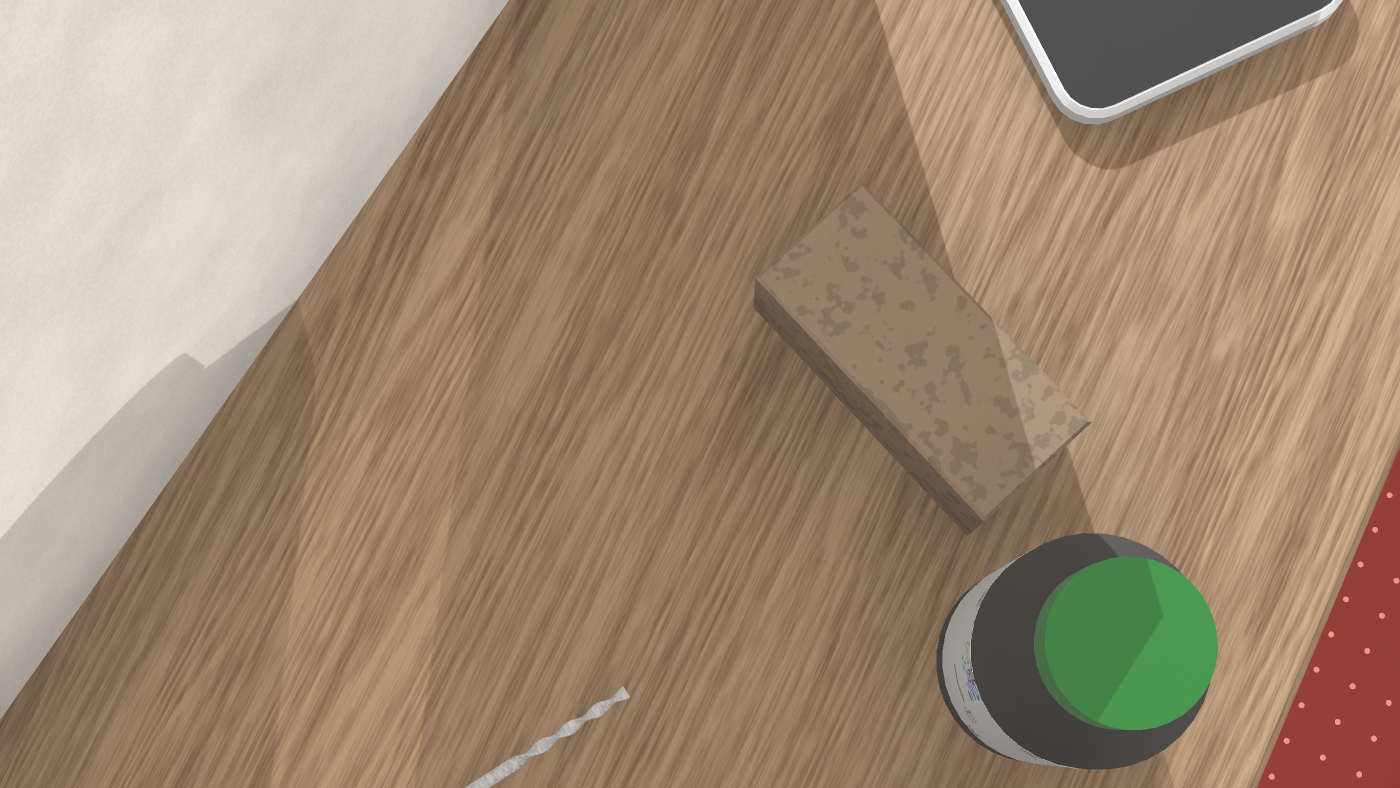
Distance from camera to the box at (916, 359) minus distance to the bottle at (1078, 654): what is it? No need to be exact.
approx. 91mm
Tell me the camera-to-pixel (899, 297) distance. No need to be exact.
approx. 447mm
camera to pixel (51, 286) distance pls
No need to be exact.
approx. 357mm
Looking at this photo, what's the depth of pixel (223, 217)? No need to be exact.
approx. 411mm
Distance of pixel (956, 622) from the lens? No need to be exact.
approx. 438mm
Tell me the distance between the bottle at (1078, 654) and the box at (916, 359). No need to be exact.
approx. 107mm
